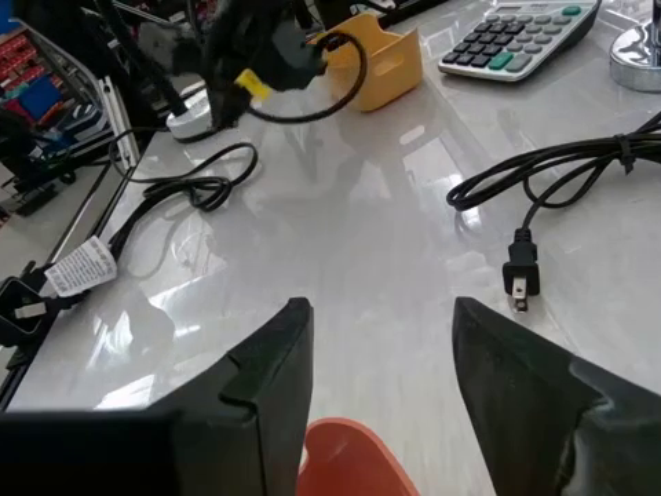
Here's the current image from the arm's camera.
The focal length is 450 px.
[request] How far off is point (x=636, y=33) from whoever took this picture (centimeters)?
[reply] 36.9 cm or so.
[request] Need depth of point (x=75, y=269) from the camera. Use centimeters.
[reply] 42.8 cm from the camera.
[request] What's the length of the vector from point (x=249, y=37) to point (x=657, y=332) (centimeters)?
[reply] That's roughly 35.9 cm.
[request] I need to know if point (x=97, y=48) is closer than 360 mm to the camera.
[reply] no
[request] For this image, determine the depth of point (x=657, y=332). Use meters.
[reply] 0.210 m or so.
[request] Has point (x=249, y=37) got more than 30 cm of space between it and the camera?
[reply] yes
